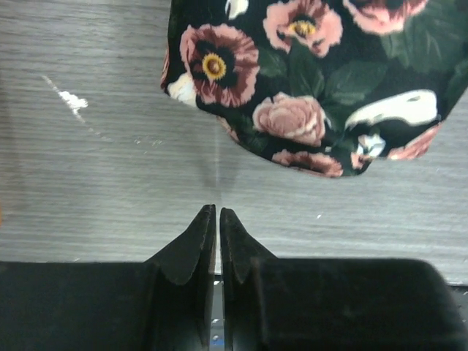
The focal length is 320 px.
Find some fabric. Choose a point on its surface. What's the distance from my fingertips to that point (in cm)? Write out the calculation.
Where the fingertips would meet: at (216, 215), depth ≈ 14.9 cm
Fabric: at (330, 80), depth ≈ 7.8 cm
Ahead = object depth - fingertip depth = 7.8 - 14.9 = -7.1 cm
Right of the fingertips ≈ 2.9 cm
Down from the fingertips ≈ -4.2 cm
Straight-line distance = √(ahead² + right² + down²) = √((-7.1)² + 2.9² + (-4.2)²) = 8.7 cm
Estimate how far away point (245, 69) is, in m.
0.08
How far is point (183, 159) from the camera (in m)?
0.15
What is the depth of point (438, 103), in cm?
8.0
